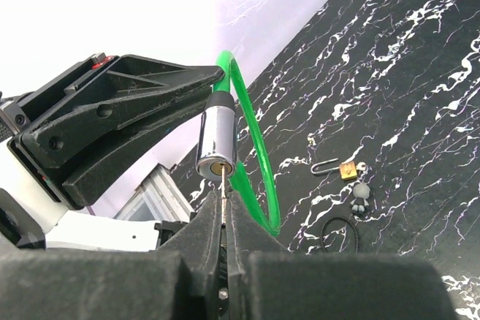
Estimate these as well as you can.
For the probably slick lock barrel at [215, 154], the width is 1.9 centimetres.
